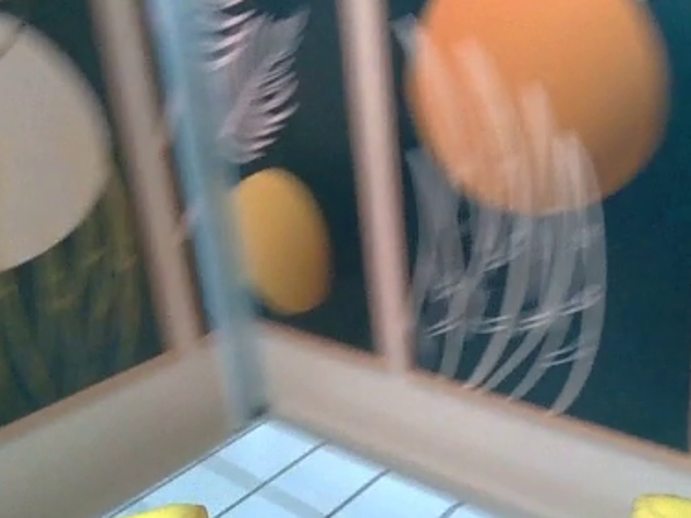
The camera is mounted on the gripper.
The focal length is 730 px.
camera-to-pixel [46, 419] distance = 81.6 cm
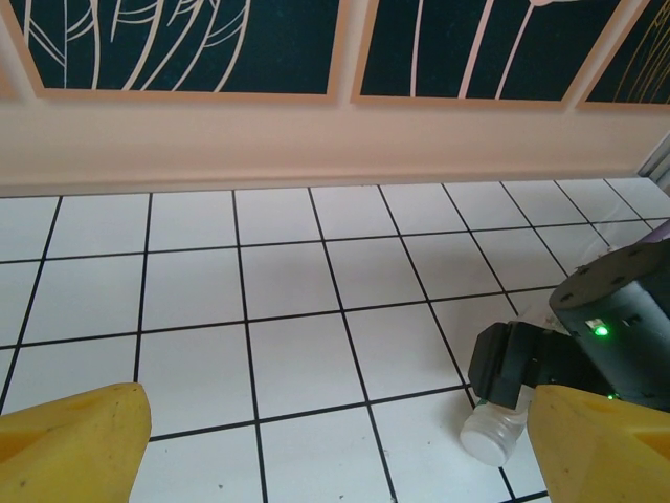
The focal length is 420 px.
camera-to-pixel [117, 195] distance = 50.0 cm
